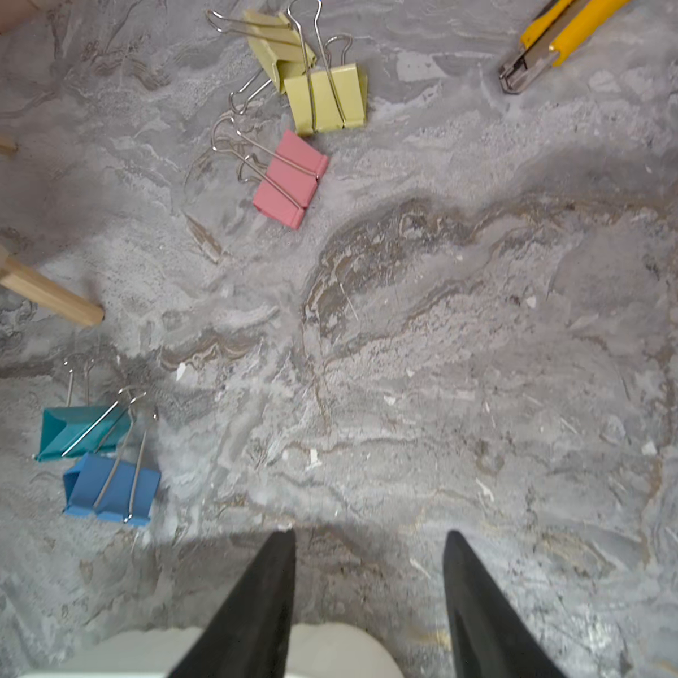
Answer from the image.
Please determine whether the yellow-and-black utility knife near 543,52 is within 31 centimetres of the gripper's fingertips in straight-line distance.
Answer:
Yes.
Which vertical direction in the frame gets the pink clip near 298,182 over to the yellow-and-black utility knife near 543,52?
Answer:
Up.
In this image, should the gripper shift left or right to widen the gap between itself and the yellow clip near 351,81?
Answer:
Right.
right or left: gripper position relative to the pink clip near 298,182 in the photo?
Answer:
Right.
